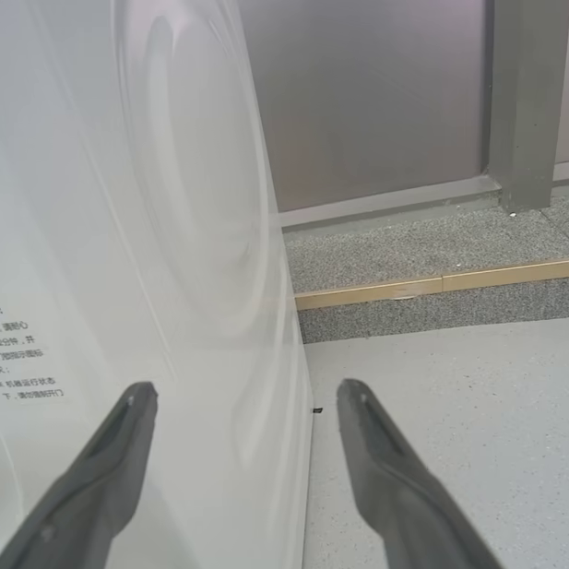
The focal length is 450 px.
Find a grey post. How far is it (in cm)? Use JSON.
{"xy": [530, 125], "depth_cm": 86.8}
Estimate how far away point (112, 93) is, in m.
0.207
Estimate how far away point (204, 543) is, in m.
0.269
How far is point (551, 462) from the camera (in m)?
0.598
